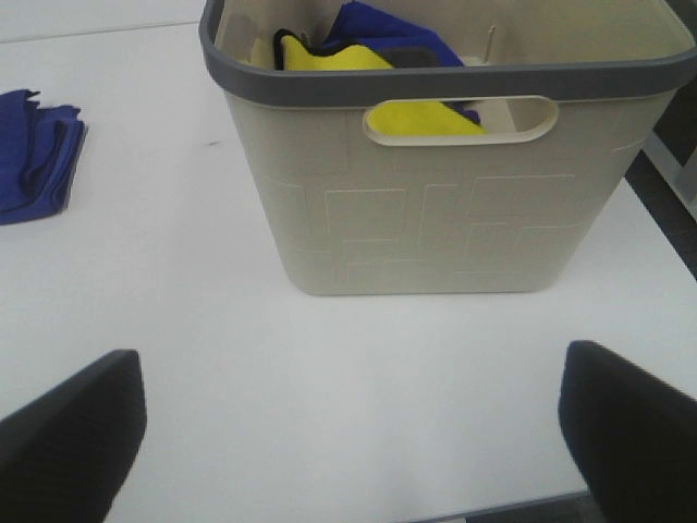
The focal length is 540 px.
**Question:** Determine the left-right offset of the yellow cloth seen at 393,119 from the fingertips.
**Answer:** 45 mm right

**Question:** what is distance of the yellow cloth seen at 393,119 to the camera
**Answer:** 460 mm

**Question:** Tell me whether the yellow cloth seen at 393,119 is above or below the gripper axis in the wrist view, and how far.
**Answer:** 5 mm up

